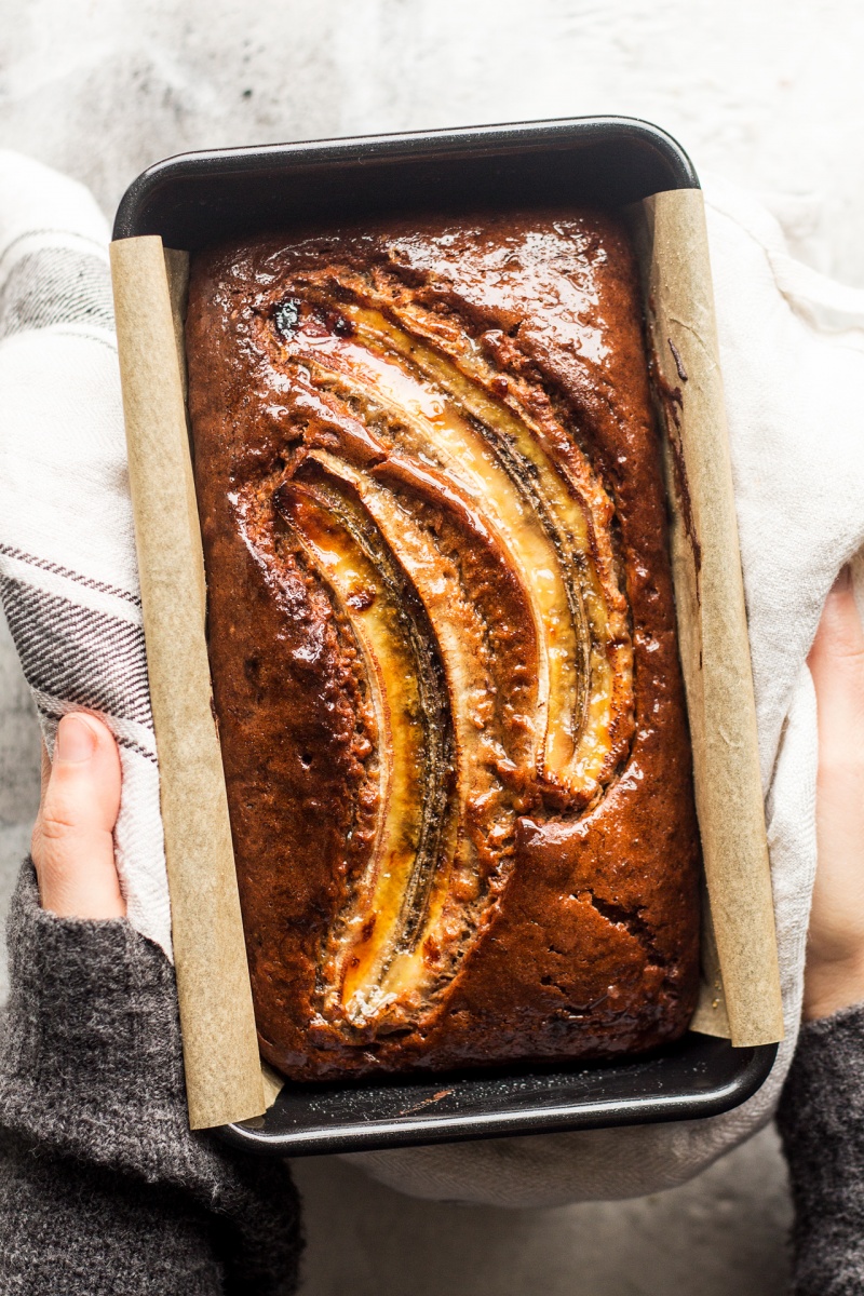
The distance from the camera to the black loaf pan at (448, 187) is 0.344 m.
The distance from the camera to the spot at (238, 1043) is 0.335 m.
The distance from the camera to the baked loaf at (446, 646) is 0.337 m.
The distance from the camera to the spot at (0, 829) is 0.438 m.
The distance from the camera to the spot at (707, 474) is 0.331 m.
